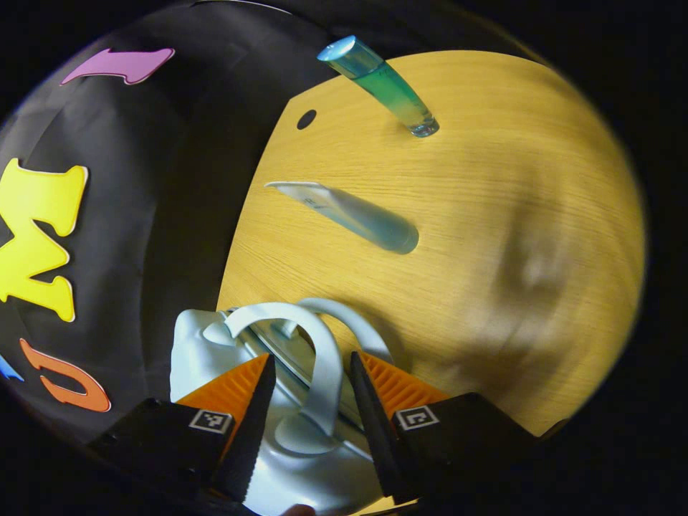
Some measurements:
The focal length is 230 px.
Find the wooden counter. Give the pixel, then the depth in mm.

(501, 215), 133 millimeters

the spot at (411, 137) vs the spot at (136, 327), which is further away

The spot at (136, 327)

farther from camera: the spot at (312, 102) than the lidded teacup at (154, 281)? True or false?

Lidded teacup not visible

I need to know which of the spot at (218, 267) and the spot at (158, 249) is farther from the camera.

The spot at (218, 267)

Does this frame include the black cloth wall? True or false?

True

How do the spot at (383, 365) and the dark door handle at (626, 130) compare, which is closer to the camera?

No dark door handle in this image

